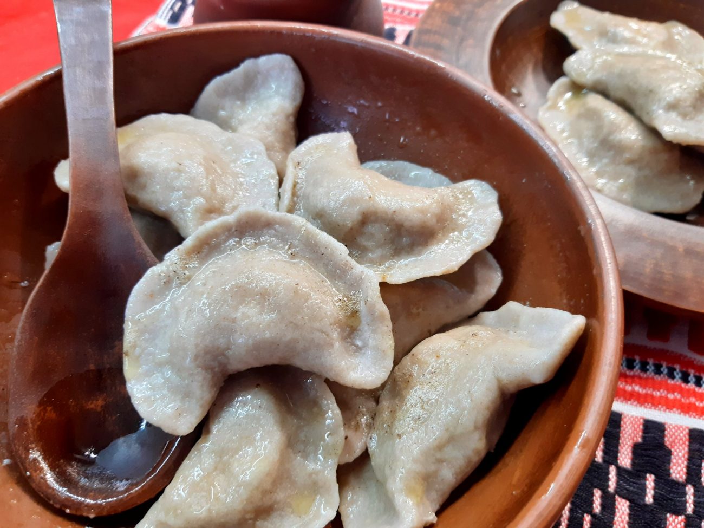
<question>Estimate the actual length of the crescent shaped dumpling located at column 251, row 314. Give it in centimeters.</question>
<answer>7.6</answer>
<question>How far away does the crescent shaped dumpling located at column 251, row 314 sit from the point where this was shot in centimeters?</question>
<answer>19.6</answer>
